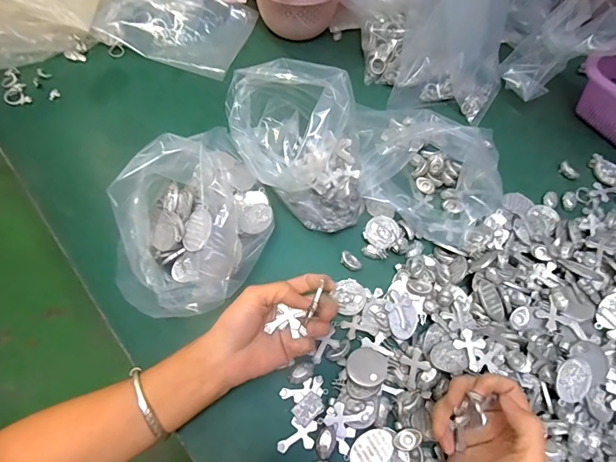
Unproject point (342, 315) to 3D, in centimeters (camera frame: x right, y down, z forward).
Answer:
(3.6, 8.9, 40.9)

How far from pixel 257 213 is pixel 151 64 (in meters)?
0.318

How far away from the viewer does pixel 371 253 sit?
435 millimetres

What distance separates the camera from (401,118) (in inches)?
20.58

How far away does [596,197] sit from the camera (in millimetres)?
490

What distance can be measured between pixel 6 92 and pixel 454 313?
61.6 centimetres

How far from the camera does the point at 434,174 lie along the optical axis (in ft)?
1.584

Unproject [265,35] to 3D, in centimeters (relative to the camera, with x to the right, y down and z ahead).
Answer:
(-6.6, -30.3, 60.5)

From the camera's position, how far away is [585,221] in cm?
46.1

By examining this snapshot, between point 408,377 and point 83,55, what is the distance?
0.600 metres

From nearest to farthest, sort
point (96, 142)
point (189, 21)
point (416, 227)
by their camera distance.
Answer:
1. point (416, 227)
2. point (96, 142)
3. point (189, 21)

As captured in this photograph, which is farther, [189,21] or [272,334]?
[189,21]

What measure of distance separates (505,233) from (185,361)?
0.370 m

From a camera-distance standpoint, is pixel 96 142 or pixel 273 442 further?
pixel 96 142

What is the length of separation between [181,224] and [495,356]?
0.329m

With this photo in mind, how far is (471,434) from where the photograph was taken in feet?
1.030

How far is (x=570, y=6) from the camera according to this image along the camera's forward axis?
1.471ft

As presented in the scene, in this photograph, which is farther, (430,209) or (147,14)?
(147,14)

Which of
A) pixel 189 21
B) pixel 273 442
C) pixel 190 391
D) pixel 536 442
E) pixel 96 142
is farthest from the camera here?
pixel 189 21

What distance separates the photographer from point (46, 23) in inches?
21.33

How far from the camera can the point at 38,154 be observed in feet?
1.589

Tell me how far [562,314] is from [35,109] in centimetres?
67.0

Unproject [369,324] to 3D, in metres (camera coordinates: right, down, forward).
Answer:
(0.064, 0.097, 0.397)
